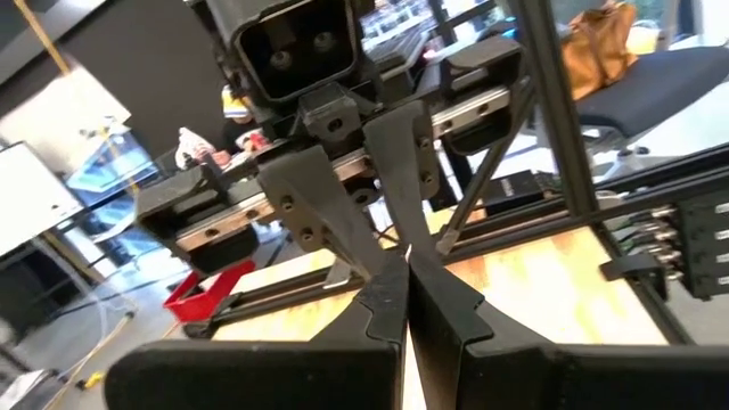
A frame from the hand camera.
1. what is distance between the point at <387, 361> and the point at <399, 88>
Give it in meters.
Best guess: 0.891 m.
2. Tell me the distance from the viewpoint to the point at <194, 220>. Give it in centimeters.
It's roughly 16.6 cm from the lens.
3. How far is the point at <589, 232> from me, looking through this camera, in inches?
Somewhere near 20.6 in.
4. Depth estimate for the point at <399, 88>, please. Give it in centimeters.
Looks like 87.1 cm.
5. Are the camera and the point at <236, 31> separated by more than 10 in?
no
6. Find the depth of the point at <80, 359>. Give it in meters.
2.837 m or so.
